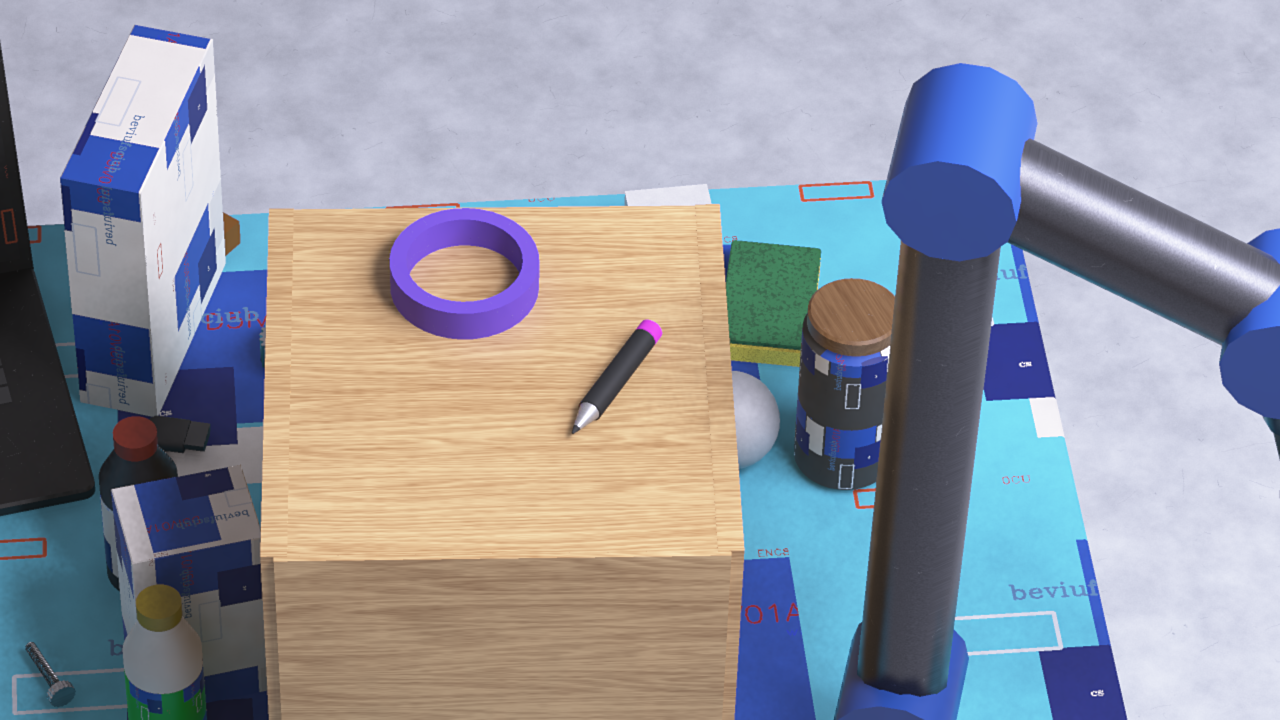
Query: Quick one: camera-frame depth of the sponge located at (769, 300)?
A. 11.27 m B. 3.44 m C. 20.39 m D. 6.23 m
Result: B
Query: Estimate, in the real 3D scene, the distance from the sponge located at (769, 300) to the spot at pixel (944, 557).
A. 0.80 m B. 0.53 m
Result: B
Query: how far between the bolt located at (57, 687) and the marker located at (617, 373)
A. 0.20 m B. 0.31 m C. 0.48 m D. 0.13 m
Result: C
